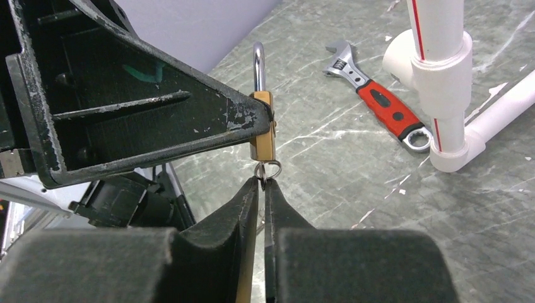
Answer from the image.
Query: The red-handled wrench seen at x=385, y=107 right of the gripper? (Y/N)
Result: Y
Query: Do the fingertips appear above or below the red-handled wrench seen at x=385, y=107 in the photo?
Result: below
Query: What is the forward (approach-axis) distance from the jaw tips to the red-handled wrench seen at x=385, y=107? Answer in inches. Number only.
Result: 8
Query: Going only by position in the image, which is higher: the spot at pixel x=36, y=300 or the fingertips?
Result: the fingertips
